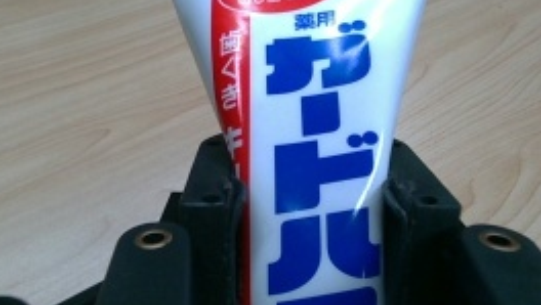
The range from the camera to the point at column 68, row 82 is 31.8 centimetres.
In the depth comparison of the point at column 29, row 172 and the point at column 376, row 15, the closer one is the point at column 376, row 15.
Judging by eye, the point at column 201, row 267 is 7.6 centimetres from the camera.
The camera is separated from the point at column 376, row 187 by 8.6 centimetres.
Between the white toothpaste tube at pixel column 324, row 103 and the point at column 68, row 195, the nearer to the camera turns out to be the white toothpaste tube at pixel column 324, row 103.
Looking through the camera, the point at column 349, row 260 is about 8.5 centimetres away.
